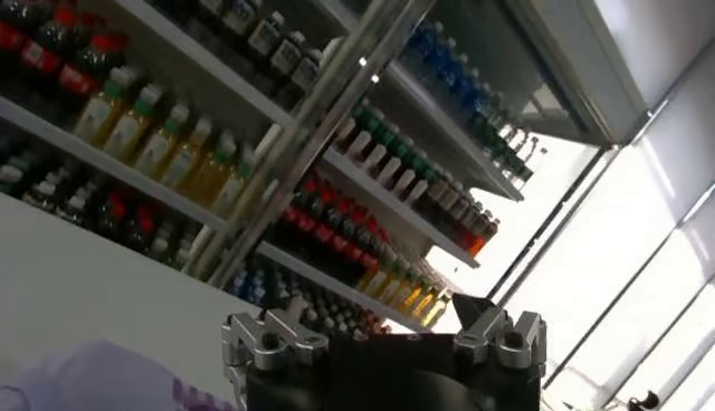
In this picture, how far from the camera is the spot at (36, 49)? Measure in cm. 79.5 centimetres
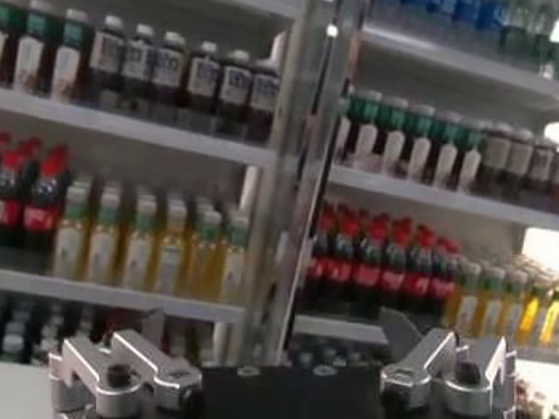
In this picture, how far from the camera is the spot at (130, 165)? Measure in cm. 133.8 centimetres
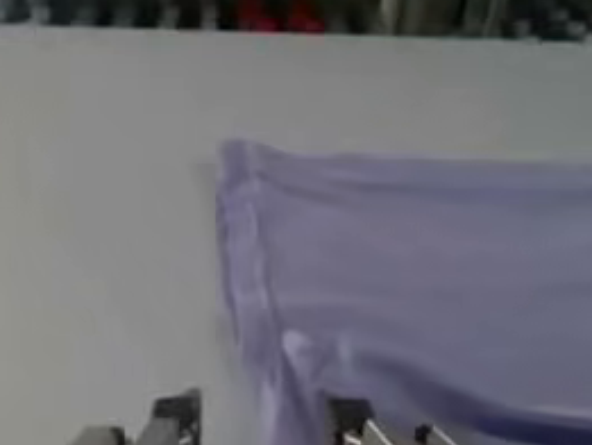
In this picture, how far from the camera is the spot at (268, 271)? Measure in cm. 38.9 centimetres
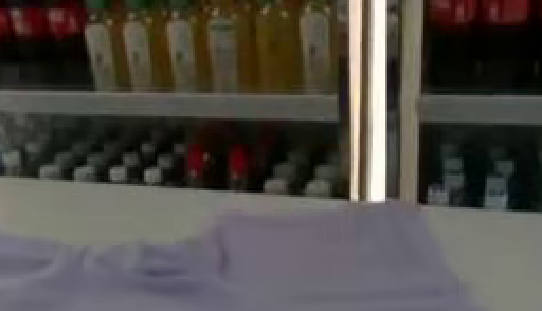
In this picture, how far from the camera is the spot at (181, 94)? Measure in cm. 111.8 centimetres
